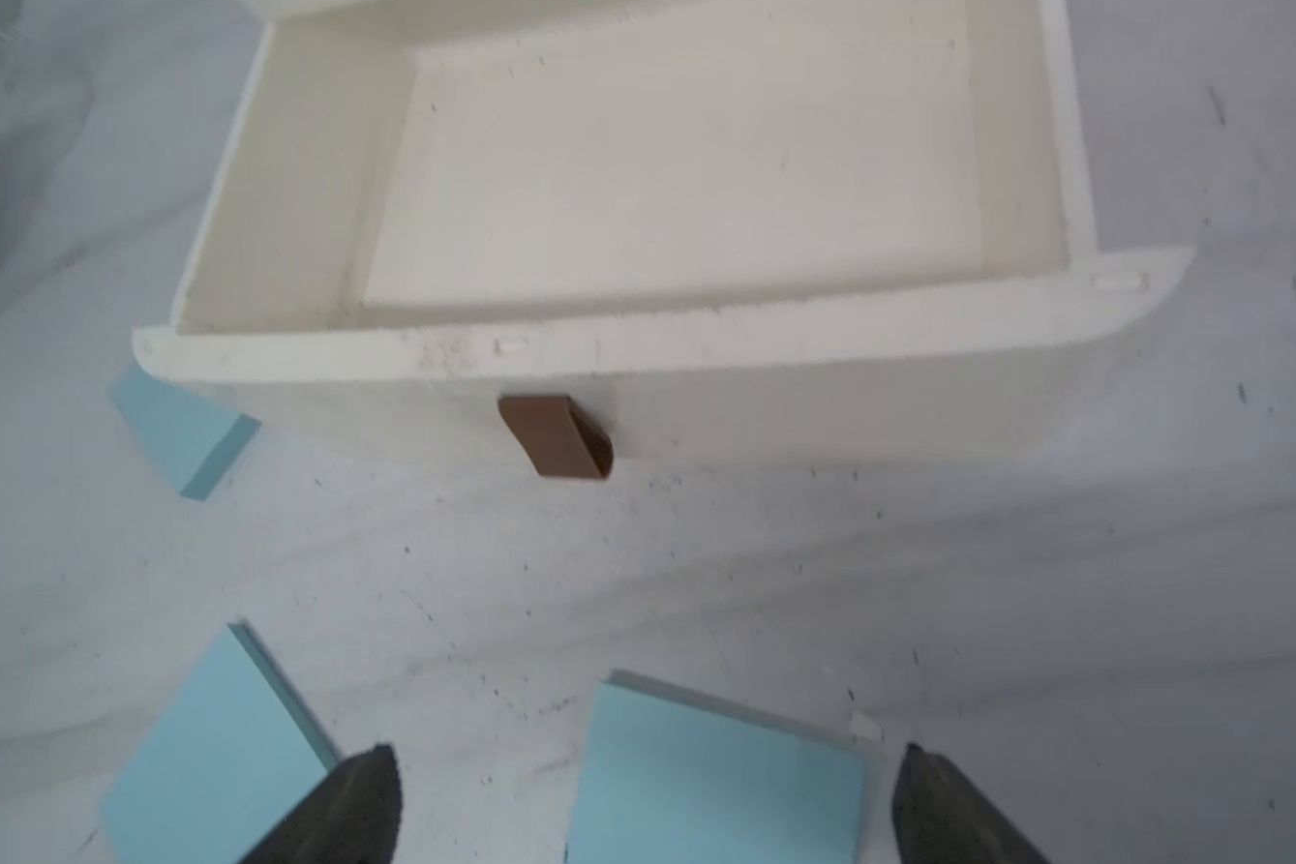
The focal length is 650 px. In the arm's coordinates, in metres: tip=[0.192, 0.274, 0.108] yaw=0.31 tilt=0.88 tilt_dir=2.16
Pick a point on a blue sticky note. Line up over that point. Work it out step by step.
Blue sticky note: at (718, 808)
Spot straight below the gripper: (755, 743)
Gap right in the image ≈ -0.010 m
Gap up in the image ≈ -0.016 m
Image right, in the arm's axes = (cos(yaw), sin(yaw)) = (cos(0.31), sin(0.31)) = (0.952, 0.305)
Image up, in the arm's axes = (-sin(yaw), cos(yaw)) = (-0.305, 0.952)
Move = gap right * image right + gap up * image up = -0.010 * (0.952, 0.305) + (-0.016) * (-0.305, 0.952) = (-0.005, -0.018) m
Goal = tip + move = (0.192, 0.274) + (-0.005, -0.018) = (0.187, 0.256) m
Length of the move = sqrt((-0.005)^2 + (-0.018)^2) = 0.019 m
Lined up before moving (within 0.02 m)? 0.019 < 0.02, so yes
